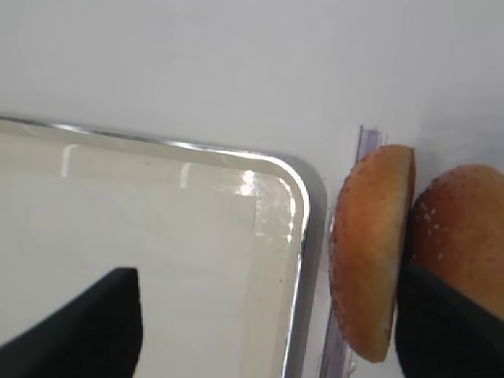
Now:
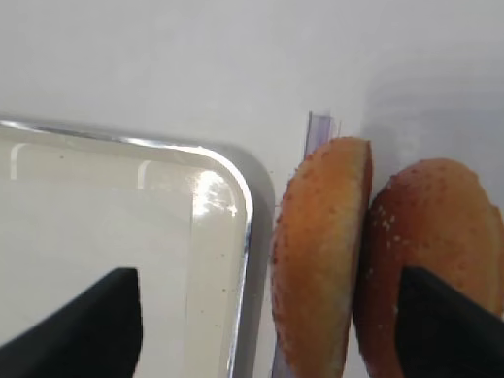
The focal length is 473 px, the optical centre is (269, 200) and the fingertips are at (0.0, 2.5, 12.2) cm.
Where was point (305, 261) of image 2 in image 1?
[361, 238]
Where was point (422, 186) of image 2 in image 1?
[458, 184]
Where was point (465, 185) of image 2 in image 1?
[495, 183]
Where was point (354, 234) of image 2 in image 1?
[402, 217]
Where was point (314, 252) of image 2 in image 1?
[368, 230]
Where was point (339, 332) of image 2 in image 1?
[389, 296]
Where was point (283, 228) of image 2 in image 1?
[341, 214]
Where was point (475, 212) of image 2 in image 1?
[502, 204]
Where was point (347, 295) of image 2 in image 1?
[395, 265]
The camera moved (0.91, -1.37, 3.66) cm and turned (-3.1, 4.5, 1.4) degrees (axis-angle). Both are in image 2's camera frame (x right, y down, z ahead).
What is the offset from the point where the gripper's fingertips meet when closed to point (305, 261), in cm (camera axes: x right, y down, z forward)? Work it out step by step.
In image 1: (361, 238)
Lens distortion: small
With the camera's turn undone = (361, 238) rotated by (3.1, -4.5, -1.4) degrees = (323, 210)
Parallax in y = 210 - 261 = -51 px
Pixels from centre = 210 - 200 = 10 px
Depth = (focal length * move down - pixels from centre * move ahead) / parallax = (473 * (-1.37) - 10 * 3.66) / (-51) = (-648.01 - 36.6) / (-51) = -684.61 / (-51) = 13.4 cm
Right of the camera = (x - centre x) * depth / focal length = (305 - 269) * 13.4 / 473 = 1.0 cm
Down from the camera = (y - centre y) * depth / focal length = (261 - 200) * 13.4 / 473 = 1.7 cm
From the fingertips = (right, down, depth) - fingertips = (1.0, 1.7, 13.4) - (0.0, 2.5, 12.2) = (1.0, -0.8, 1.2) cm
Would closing now pinch that exact spot? maybe
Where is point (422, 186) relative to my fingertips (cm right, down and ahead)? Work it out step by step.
In image 1: (458, 184)
Lens distortion: small
With the camera's turn undone = (458, 184) rotated by (3.1, -4.5, -1.4) degrees = (416, 155)
Parallax in y = 155 - 186 = -31 px
Pixels from centre = 155 - 200 = -45 px
Depth = (focal length * move down - pixels from centre * move ahead) / parallax = (473 * (-1.37) - (-45) * 3.66) / (-31) = (-648.01 - (-164.7)) / (-31) = -483.31 / (-31) = 15.6 cm
Right of the camera = (x - centre x) * depth / focal length = (422 - 269) * 15.6 / 473 = 5.0 cm
Down from the camera = (y - centre y) * depth / focal length = (186 - 200) * 15.6 / 473 = -0.5 cm
From the fingertips = (right, down, depth) - fingertips = (5.0, -0.5, 15.6) - (0.0, 2.5, 12.2) = (5.0, -3.0, 3.4) cm
Would closing now pinch that exact spot? no
